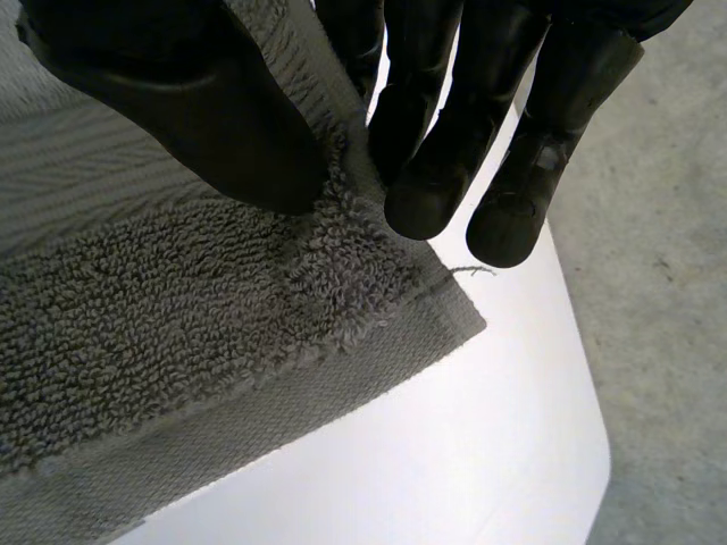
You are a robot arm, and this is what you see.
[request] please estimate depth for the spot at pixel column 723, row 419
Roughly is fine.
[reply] Roughly 490 millimeters from the viewpoint.
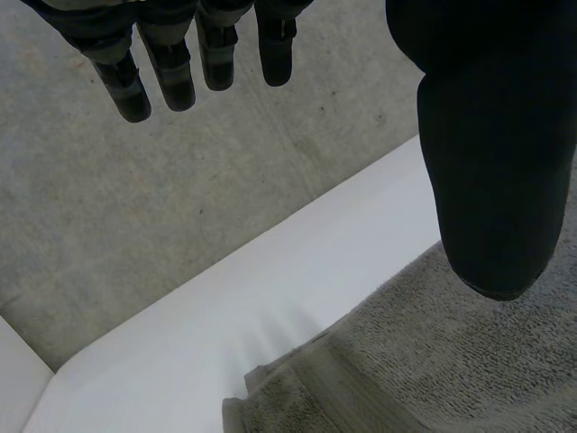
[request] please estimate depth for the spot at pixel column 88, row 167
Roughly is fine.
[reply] Roughly 589 millimeters from the viewpoint.
